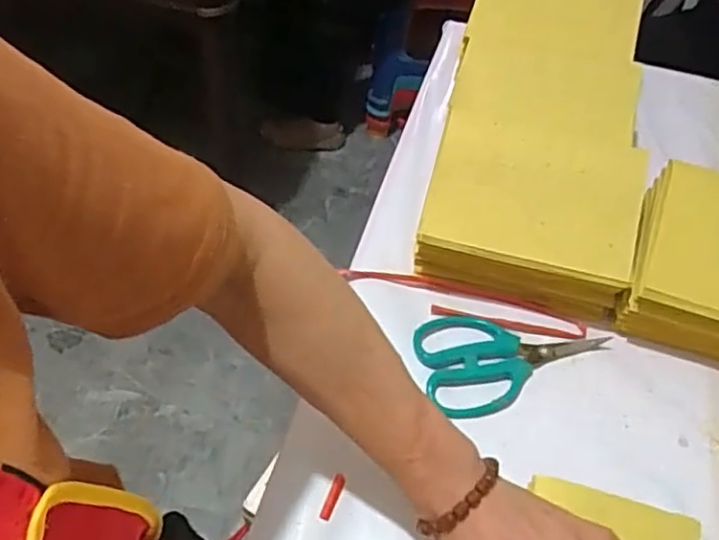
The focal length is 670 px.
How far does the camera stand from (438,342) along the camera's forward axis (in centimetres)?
53.4

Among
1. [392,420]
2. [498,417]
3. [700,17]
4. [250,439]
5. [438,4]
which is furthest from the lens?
[438,4]

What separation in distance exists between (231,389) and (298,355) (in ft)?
3.88

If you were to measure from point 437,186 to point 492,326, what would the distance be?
12.3 centimetres

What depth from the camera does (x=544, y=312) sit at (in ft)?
1.82

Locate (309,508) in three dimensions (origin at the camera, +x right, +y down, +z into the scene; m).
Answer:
(-0.033, 0.160, 0.450)

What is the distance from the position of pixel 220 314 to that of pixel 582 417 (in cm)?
29.5

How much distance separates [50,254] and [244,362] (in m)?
1.31

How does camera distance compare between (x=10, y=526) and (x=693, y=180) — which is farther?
(x=693, y=180)

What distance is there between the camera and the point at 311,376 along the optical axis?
0.37 m

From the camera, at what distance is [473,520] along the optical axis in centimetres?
38.4

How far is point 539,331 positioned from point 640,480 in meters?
0.13

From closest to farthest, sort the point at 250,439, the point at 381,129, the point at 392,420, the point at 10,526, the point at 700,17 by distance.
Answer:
the point at 10,526 < the point at 392,420 < the point at 700,17 < the point at 250,439 < the point at 381,129

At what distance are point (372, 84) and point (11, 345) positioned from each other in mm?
1860

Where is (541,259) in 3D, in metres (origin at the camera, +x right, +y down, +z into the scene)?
(0.140, -0.008, 0.517)

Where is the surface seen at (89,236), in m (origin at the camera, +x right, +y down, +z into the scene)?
(-0.098, -0.012, 0.243)

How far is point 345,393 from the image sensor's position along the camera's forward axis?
0.37 metres

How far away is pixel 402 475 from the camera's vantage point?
0.38 m

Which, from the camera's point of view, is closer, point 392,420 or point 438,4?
point 392,420

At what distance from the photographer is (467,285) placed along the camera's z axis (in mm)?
568

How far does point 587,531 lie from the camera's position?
401 millimetres

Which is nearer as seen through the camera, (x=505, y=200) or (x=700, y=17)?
(x=505, y=200)

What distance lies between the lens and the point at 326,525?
448 mm
